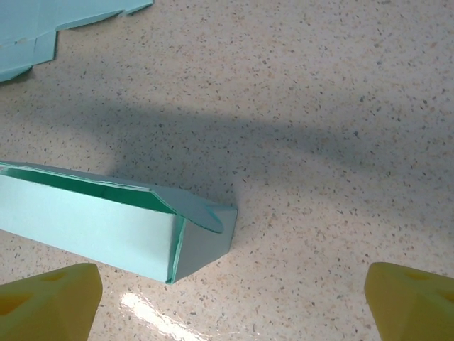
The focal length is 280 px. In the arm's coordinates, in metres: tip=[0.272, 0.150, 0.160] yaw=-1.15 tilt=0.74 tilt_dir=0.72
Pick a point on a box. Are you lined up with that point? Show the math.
Box: pixel (99, 222)
Going straight down, the gripper lands at: (278, 256)
Gap right in the picture ≈ -0.092 m
Gap up in the picture ≈ 0.024 m
Picture right, in the arm's axes = (cos(yaw), sin(yaw)) = (cos(-1.15), sin(-1.15)) = (0.408, -0.913)
Picture up, in the arm's axes = (-sin(yaw), cos(yaw)) = (0.913, 0.408)
Move = gap right × picture right + gap up × picture up = -0.092 × (0.408, -0.913) + 0.024 × (0.913, 0.408) = (-0.016, 0.094) m
New position = tip + move = (0.272, 0.150) + (-0.016, 0.094) = (0.256, 0.244) m
Distance to move = √((-0.016)² + 0.094²) = 0.095 m
Lined up (within 0.02 m)? 0.095 ≥ 0.02, so no
